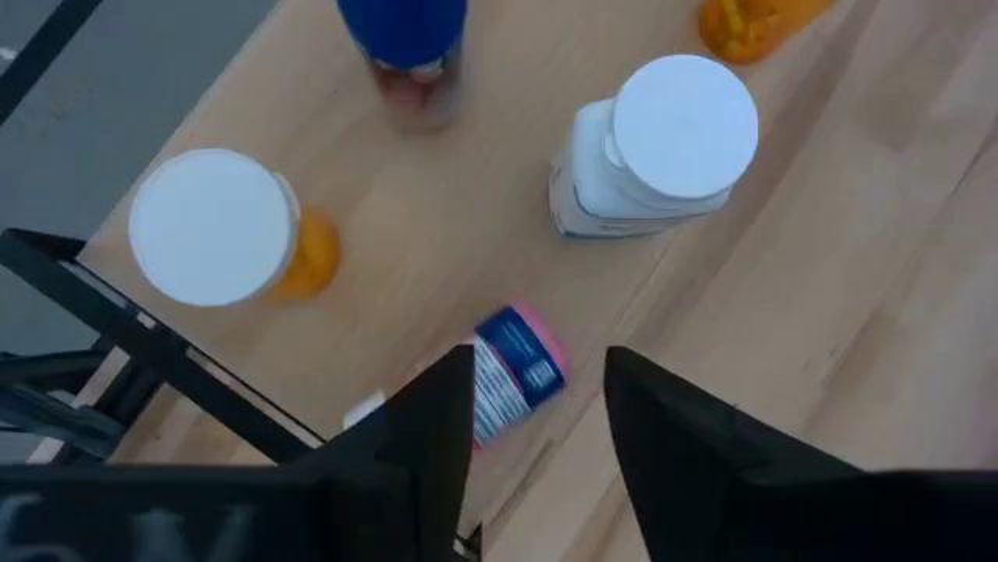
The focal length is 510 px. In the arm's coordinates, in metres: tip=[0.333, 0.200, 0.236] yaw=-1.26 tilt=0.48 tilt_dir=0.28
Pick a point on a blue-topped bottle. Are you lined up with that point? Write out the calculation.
Blue-topped bottle: at (407, 32)
Where the gripper would land: (531, 366)
Error right in the image ≈ -0.037 m
Error up in the image ≈ 0.092 m
Image right, in the arm's axes = (cos(yaw), sin(yaw)) = (cos(-1.26), sin(-1.26)) = (0.306, -0.952)
Image up, in the arm's axes = (-sin(yaw), cos(yaw)) = (0.952, 0.306)
Move = error right · image right + error up · image up = -0.037 · (0.306, -0.952) + 0.092 · (0.952, 0.306) = (0.076, 0.063) m
Target = tip + move = (0.333, 0.200) + (0.076, 0.063) = (0.409, 0.263) m
Distance to move = √(0.076² + 0.063²) = 0.099 m
Lined up (within 0.02 m)? 0.099 ≥ 0.02, so no
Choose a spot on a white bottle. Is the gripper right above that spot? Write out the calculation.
White bottle: at (652, 161)
Where the gripper would land: (531, 366)
Error right in the image ≈ 0.029 m
Error up in the image ≈ 0.053 m
Image right, in the arm's axes = (cos(yaw), sin(yaw)) = (cos(-1.26), sin(-1.26)) = (0.306, -0.952)
Image up, in the arm's axes = (-sin(yaw), cos(yaw)) = (0.952, 0.306)
Move = error right · image right + error up · image up = 0.029 · (0.306, -0.952) + 0.053 · (0.952, 0.306) = (0.059, -0.011) m
Target = tip + move = (0.333, 0.200) + (0.059, -0.011) = (0.392, 0.189) m
Distance to move = √(0.059² + (-0.011)²) = 0.060 m
Lined up (within 0.02 m)? 0.060 ≥ 0.02, so no
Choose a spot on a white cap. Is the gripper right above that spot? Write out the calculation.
White cap: at (212, 224)
Where the gripper would land: (531, 366)
Error right in the image ≈ -0.091 m
Error up in the image ≈ 0.040 m
Image right, in the arm's axes = (cos(yaw), sin(yaw)) = (cos(-1.26), sin(-1.26)) = (0.306, -0.952)
Image up, in the arm's axes = (-sin(yaw), cos(yaw)) = (0.952, 0.306)
Move = error right · image right + error up · image up = -0.091 · (0.306, -0.952) + 0.040 · (0.952, 0.306) = (0.010, 0.099) m
Target = tip + move = (0.333, 0.200) + (0.010, 0.099) = (0.343, 0.299) m
Distance to move = √(0.010² + 0.099²) = 0.100 m
Lined up (within 0.02 m)? 0.100 ≥ 0.02, so no
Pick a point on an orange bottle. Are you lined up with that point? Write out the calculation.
Orange bottle: at (746, 25)
Where the gripper would land: (531, 366)
Error right in the image ≈ 0.088 m
Error up in the image ≈ 0.134 m
Image right, in the arm's axes = (cos(yaw), sin(yaw)) = (cos(-1.26), sin(-1.26)) = (0.306, -0.952)
Image up, in the arm's axes = (-sin(yaw), cos(yaw)) = (0.952, 0.306)
Move = error right · image right + error up · image up = 0.088 · (0.306, -0.952) + 0.134 · (0.952, 0.306) = (0.154, -0.043) m
Target = tip + move = (0.333, 0.200) + (0.154, -0.043) = (0.487, 0.157) m
Distance to move = √(0.154² + (-0.043)²) = 0.160 m
Lined up (within 0.02 m)? 0.160 ≥ 0.02, so no
